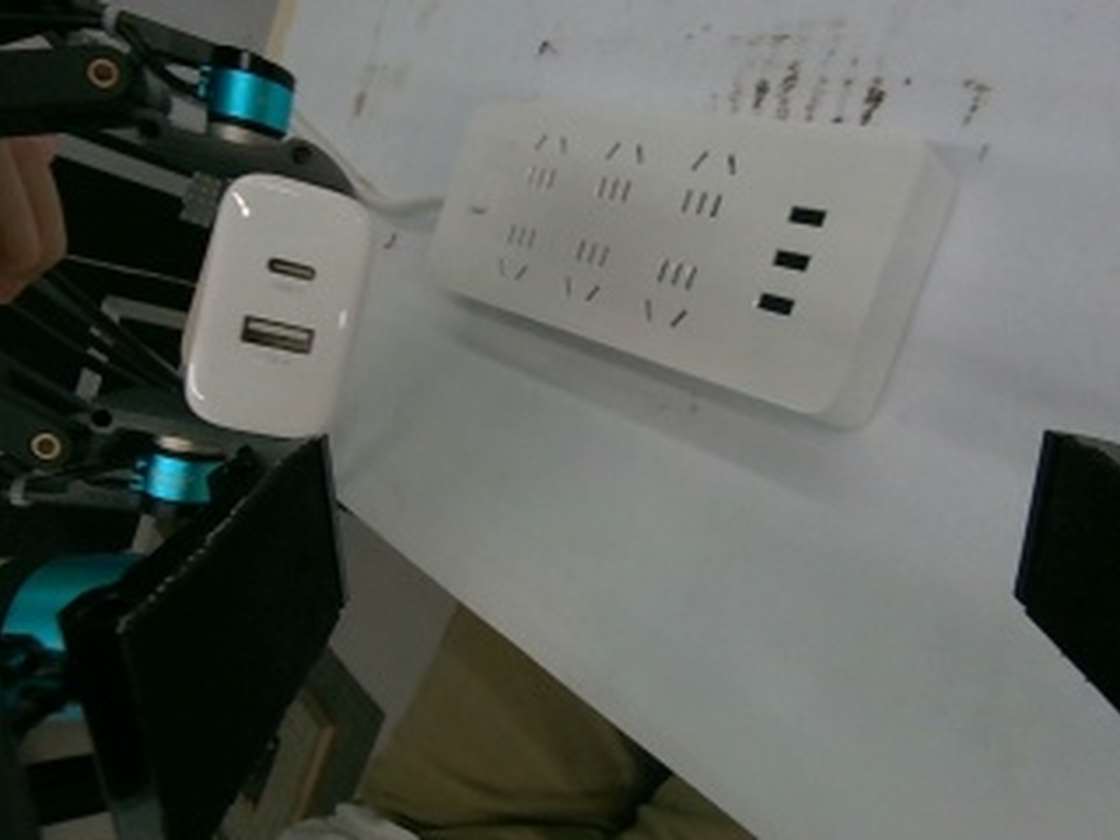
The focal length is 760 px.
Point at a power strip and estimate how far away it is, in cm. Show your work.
Pixel: (698, 246)
Endpoints: (645, 357), (727, 119)
Size in the image = √((727 − 645)² + (357 − 119)²) = 252 px
True size ≈ 8.5 cm
Depth = focal length × true size ÷ size in the image = 760 × 8.5 ÷ 252 = 25.6 cm
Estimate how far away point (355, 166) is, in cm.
46.7
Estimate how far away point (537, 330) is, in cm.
34.0
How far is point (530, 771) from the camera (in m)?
0.49
